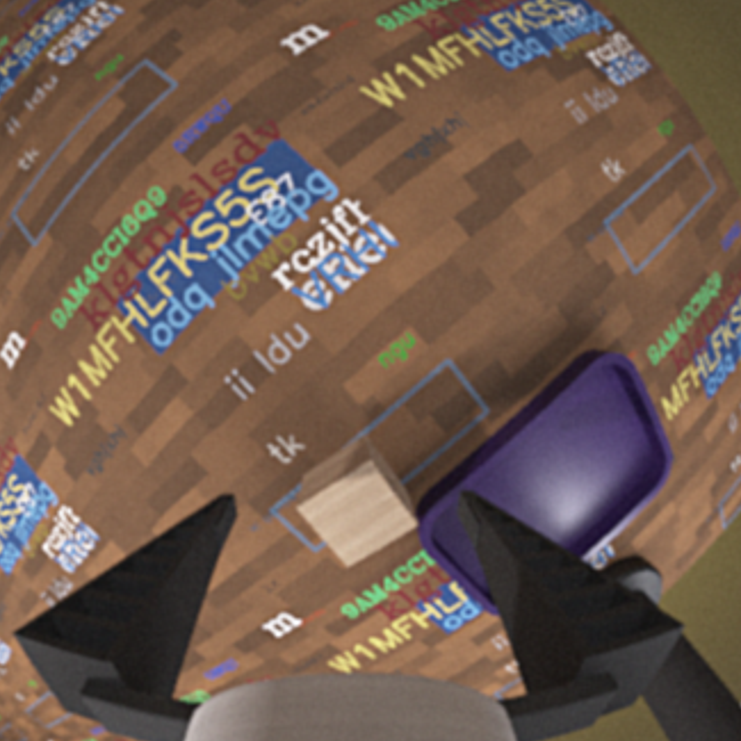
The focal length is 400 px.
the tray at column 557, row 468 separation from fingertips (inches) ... 6
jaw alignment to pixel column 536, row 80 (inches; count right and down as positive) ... (5, -9)
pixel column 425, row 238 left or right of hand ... right
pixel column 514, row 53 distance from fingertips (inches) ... 11
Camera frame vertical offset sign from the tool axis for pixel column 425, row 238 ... up
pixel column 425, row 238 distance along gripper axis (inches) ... 2
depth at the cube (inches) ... 7
